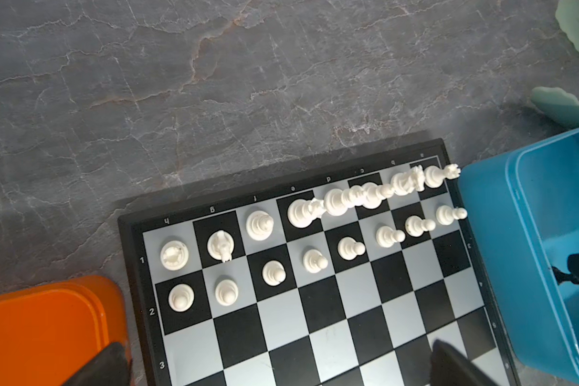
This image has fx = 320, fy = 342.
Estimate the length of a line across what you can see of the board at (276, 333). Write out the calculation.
Actual size ≈ 27.8 cm
Opposite edges: (144, 366), (488, 282)
Size in the image = √((488 − 144)² + (366 − 282)²) = 354 px
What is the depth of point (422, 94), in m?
0.321
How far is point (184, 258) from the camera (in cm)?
21.1
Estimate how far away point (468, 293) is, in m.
0.272
